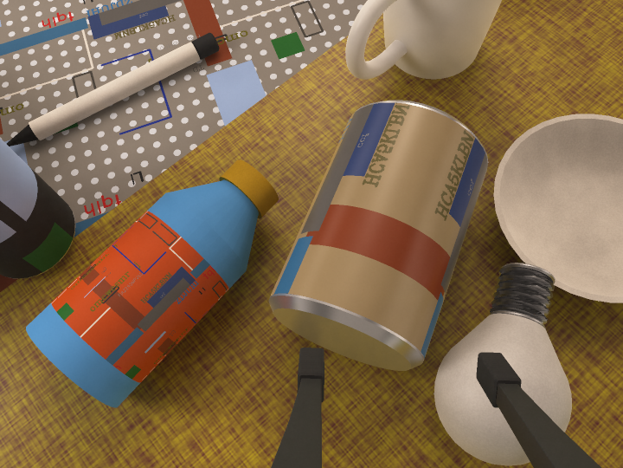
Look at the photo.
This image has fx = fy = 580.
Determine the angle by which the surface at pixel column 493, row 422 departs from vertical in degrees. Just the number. 55
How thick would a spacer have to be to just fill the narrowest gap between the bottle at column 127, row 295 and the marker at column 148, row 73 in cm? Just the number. 9.7
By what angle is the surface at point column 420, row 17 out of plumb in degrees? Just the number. 5
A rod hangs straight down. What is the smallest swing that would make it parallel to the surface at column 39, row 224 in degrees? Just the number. 0
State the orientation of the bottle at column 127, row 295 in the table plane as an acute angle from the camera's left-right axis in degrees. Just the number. 49
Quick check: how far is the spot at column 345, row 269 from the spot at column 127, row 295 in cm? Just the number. 9.8
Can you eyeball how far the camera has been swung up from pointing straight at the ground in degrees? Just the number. 23
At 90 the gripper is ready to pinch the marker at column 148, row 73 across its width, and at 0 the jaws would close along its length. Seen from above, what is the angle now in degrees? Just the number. 32
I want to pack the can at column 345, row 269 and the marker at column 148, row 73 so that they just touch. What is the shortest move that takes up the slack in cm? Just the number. 11.9
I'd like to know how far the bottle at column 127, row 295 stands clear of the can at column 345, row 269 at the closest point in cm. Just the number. 2.1
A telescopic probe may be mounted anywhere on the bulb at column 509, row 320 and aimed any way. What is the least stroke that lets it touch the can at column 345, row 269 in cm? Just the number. 0.8
